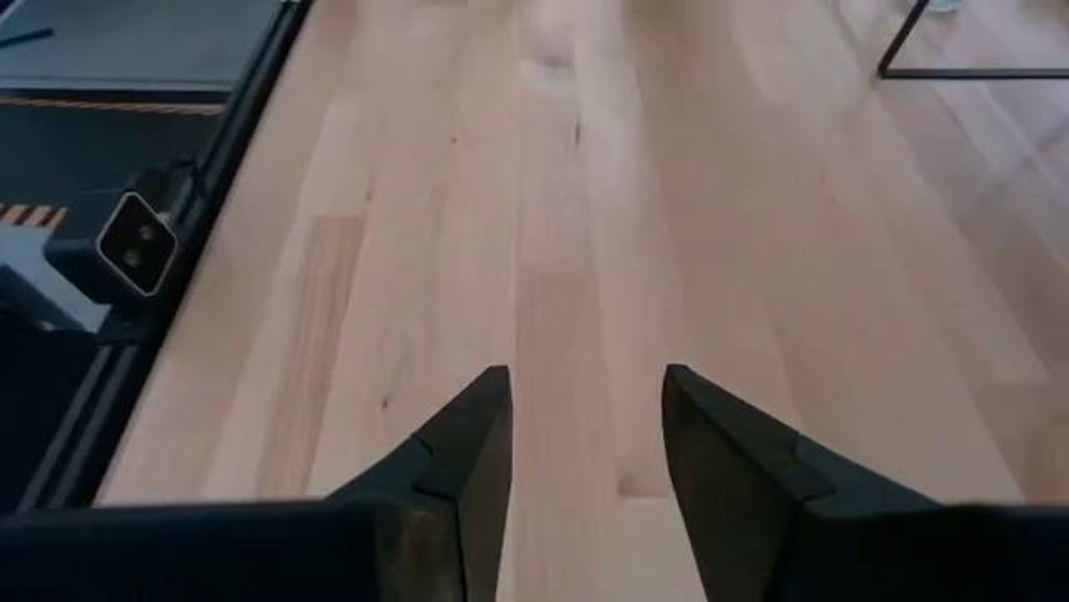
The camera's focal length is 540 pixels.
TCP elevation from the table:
6.0 inches.
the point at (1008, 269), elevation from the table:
0.0 inches.
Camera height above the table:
9.9 inches.
